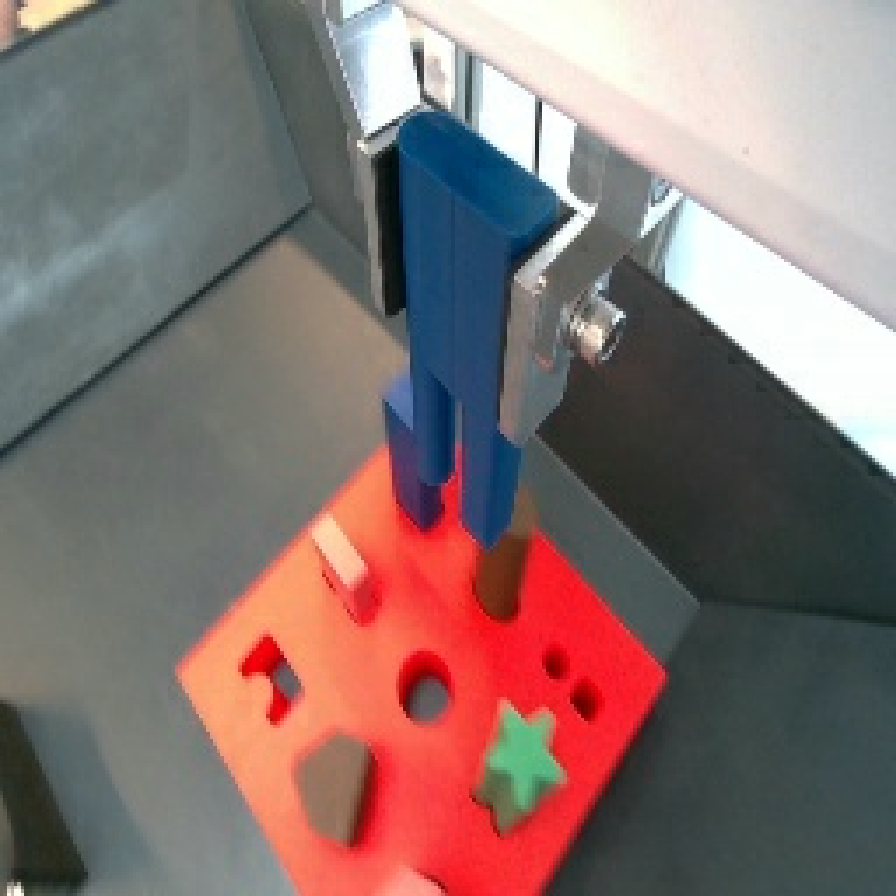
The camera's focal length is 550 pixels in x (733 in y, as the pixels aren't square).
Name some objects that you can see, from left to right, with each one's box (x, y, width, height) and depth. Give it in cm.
red shape sorter board: [178, 452, 487, 444]; 39.2 cm
brown hexagon block: [298, 732, 76, 115]; 28.8 cm
pink block: [312, 514, 62, 109]; 33.3 cm
green star block: [476, 700, 91, 136]; 24.3 cm

